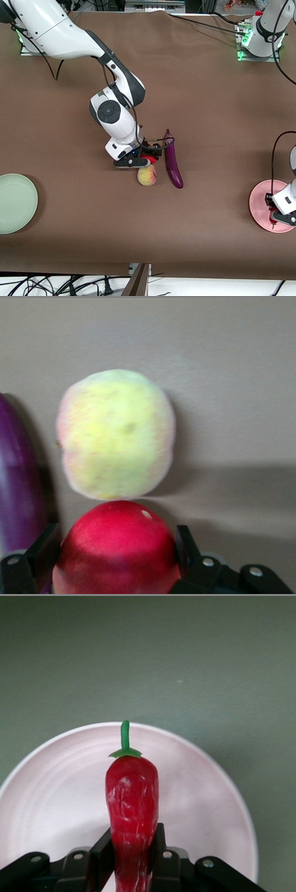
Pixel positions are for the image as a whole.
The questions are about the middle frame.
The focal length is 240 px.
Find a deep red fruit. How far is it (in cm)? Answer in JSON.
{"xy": [117, 547], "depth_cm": 12.7}
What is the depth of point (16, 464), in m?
0.186
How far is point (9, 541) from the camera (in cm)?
18.9
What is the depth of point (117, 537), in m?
0.130
